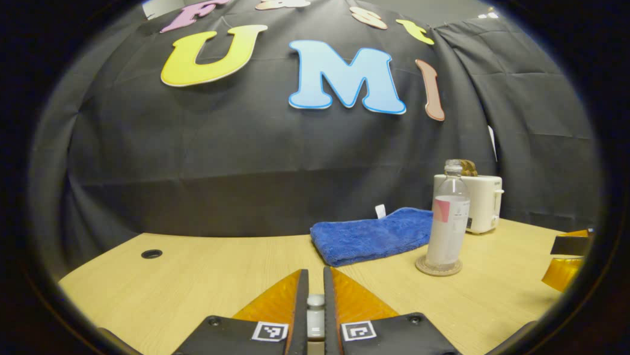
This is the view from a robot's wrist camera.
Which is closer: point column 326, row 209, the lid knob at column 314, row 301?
The lid knob at column 314, row 301
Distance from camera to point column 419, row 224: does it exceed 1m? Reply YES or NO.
NO
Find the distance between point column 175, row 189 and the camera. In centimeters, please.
42.8cm
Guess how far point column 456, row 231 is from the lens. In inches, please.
9.0in
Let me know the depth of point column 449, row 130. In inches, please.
24.9in
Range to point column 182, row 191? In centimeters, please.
43.4cm
